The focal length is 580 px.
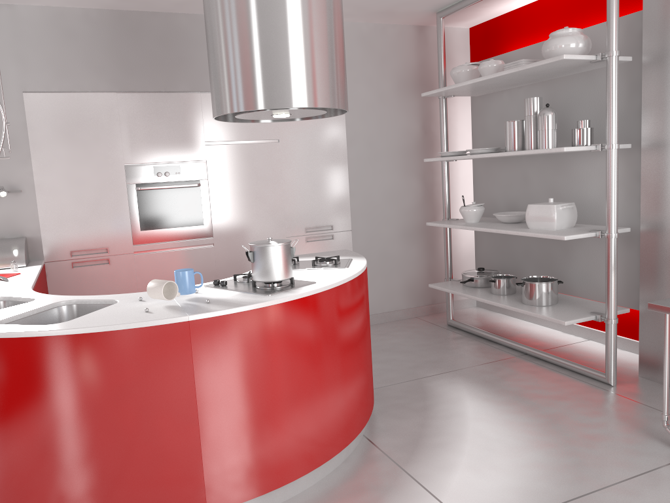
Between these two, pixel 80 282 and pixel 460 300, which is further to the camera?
pixel 460 300

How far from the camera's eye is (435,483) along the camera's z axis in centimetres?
253

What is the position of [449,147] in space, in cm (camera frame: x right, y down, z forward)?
(106, -96, 535)

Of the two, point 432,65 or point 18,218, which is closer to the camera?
point 18,218

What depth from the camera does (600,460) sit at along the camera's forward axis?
8.66ft

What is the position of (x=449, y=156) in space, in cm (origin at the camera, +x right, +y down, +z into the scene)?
(85, -70, 432)

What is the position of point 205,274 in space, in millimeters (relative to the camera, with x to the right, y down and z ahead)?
(-1020, 182, 4556)

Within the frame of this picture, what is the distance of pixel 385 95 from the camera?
5.03 m

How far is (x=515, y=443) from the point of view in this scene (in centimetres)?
285

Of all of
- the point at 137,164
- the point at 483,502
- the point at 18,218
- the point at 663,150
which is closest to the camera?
the point at 483,502

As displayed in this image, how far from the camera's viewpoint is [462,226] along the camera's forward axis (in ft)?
14.0

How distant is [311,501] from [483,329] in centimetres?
255

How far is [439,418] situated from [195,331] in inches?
64.1

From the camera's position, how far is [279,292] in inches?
96.0

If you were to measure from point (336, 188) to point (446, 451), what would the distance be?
8.71ft

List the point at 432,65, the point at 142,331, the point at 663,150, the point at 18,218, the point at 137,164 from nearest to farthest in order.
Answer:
1. the point at 142,331
2. the point at 663,150
3. the point at 18,218
4. the point at 137,164
5. the point at 432,65

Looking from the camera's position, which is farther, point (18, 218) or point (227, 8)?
point (18, 218)

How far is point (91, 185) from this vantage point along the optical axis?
13.6ft

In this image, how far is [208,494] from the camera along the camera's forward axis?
223cm

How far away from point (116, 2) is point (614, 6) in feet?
10.3

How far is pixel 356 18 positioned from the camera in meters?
4.72

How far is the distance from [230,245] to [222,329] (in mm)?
2474

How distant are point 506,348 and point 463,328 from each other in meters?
0.54
